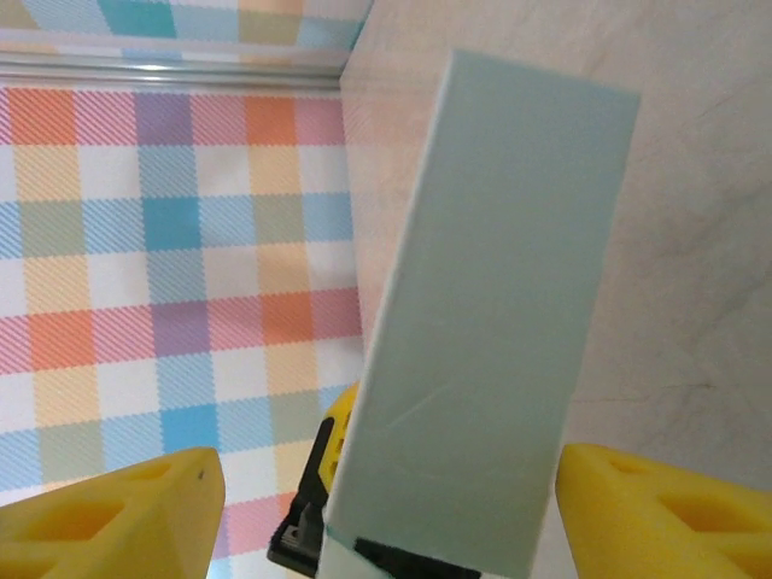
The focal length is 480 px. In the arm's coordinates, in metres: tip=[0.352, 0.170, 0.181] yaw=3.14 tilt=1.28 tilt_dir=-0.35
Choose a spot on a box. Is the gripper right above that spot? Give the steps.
Box: pixel (495, 314)
Spot straight below the gripper: (387, 469)
Gap right in the picture ≈ 0.001 m
Gap up in the picture ≈ 0.029 m
Picture right, in the arm's axes = (cos(yaw), sin(yaw)) = (cos(3.14), sin(3.14)) = (-1.000, 0.002)
Picture up, in the arm's axes = (-sin(yaw), cos(yaw)) = (-0.002, -1.000)
Move = gap right × picture right + gap up × picture up = 0.001 × (-1.000, 0.002) + 0.029 × (-0.002, -1.000) = (-0.001, -0.029) m
New position = tip + move = (0.352, 0.170) + (-0.001, -0.029) = (0.351, 0.141) m
Length of the move = √((-0.001)² + (-0.029)²) = 0.029 m
Lined up (within 0.02 m)? 0.029 ≥ 0.02, so no
